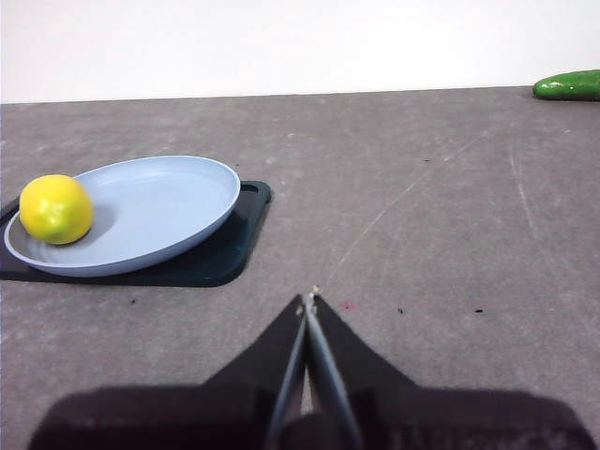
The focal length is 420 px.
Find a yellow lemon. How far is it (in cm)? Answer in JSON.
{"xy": [54, 203], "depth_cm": 34.6}
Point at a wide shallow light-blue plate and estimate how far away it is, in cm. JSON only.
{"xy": [159, 205], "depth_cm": 41.9}
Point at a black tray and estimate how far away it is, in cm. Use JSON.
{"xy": [217, 260], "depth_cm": 34.7}
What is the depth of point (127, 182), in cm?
45.3
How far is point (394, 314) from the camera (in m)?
0.293
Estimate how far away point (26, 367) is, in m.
0.272
